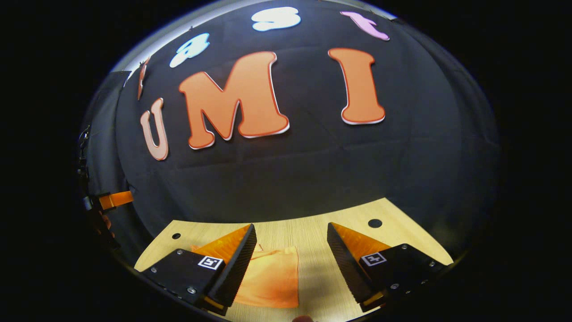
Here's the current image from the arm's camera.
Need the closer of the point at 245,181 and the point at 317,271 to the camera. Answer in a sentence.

That would be the point at 317,271.

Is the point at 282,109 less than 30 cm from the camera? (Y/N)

N

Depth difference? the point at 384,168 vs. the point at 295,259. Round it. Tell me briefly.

Looks like 13 cm.

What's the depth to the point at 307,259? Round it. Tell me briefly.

Somewhere near 32 cm.

